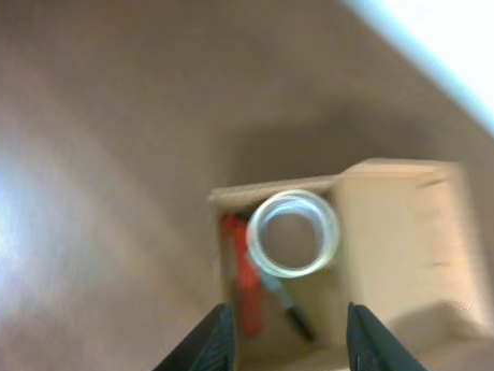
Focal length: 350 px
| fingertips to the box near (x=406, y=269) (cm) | 28.5 |
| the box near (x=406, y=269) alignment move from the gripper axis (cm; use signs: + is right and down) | [11.4, 14.5] |
